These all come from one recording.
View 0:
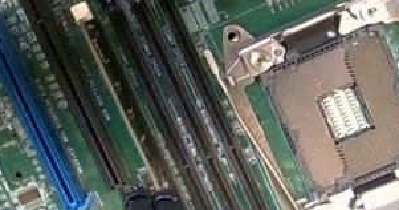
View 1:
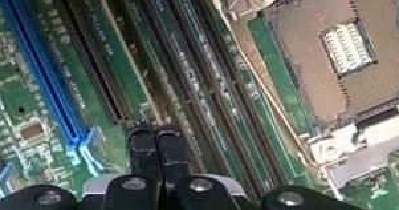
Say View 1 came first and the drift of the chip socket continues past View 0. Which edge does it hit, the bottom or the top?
the bottom

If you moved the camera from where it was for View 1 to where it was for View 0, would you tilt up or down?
up

